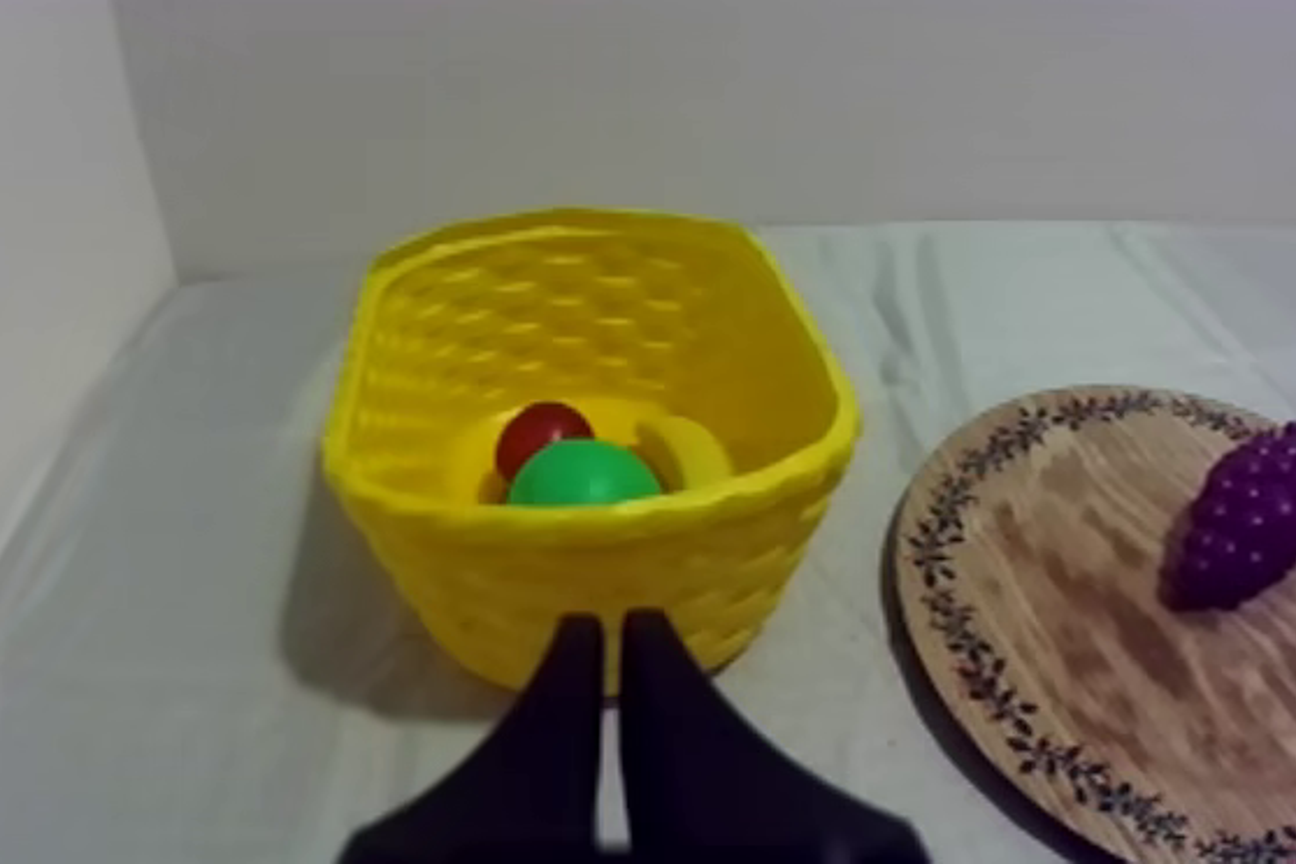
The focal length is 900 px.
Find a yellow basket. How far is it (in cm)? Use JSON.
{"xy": [586, 307], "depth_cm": 47.8}
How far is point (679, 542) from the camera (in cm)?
27.0
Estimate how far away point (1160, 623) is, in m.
0.325
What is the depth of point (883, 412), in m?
0.474
